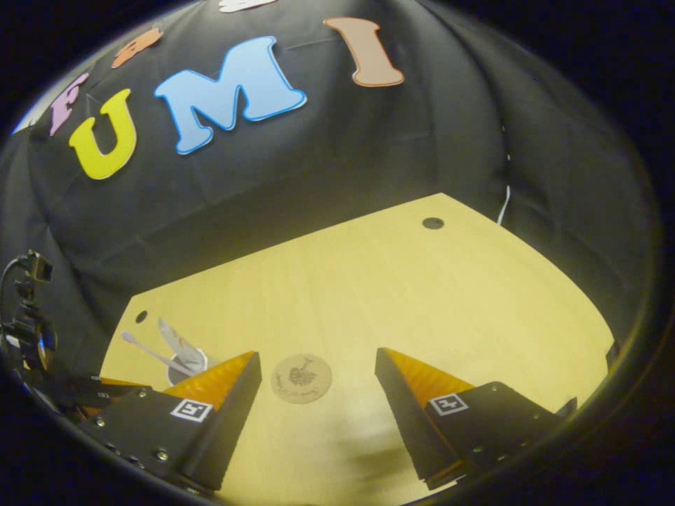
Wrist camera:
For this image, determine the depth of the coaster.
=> 10.4 inches
